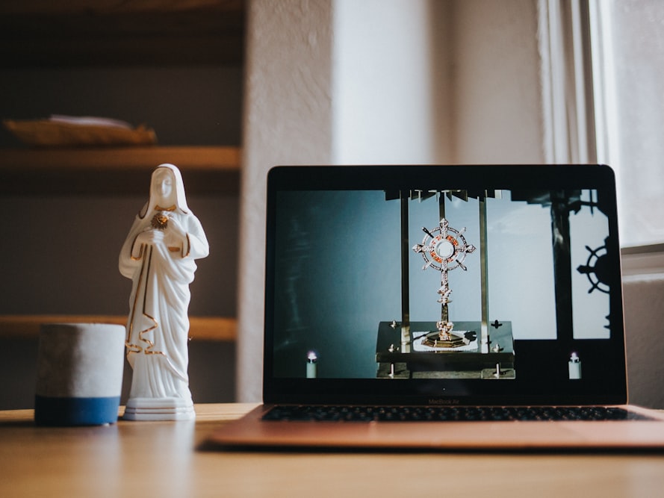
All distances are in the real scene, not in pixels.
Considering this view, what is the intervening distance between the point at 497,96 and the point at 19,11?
97 centimetres

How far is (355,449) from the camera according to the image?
50 centimetres

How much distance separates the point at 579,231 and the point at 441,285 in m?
0.19

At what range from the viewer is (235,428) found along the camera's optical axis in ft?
1.81

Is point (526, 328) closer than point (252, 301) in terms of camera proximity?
Yes

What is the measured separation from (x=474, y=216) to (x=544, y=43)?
623 mm

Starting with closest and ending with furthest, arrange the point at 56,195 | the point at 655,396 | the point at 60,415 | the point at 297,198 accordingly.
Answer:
the point at 60,415 < the point at 297,198 < the point at 655,396 < the point at 56,195

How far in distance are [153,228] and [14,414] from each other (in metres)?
0.32

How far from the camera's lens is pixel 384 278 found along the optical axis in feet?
2.49

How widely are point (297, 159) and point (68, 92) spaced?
1.98 ft

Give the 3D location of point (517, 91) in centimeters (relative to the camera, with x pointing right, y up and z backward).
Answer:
(39, 33, -122)

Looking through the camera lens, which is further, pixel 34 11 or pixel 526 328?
pixel 34 11

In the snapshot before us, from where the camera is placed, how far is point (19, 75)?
1.34 meters

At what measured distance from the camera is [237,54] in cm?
128

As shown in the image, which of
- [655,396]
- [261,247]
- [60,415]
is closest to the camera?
[60,415]

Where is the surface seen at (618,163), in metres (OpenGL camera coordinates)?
(0.55, 0.16, -1.12)

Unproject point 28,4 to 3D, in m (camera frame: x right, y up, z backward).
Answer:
(-0.58, 0.47, -1.13)

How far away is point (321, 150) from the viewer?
1115mm

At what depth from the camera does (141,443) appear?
0.55 m

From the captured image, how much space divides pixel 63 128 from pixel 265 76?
1.27 feet

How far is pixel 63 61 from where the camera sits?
51.5 inches

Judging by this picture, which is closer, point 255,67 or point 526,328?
point 526,328

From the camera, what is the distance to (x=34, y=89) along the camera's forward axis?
4.39 feet
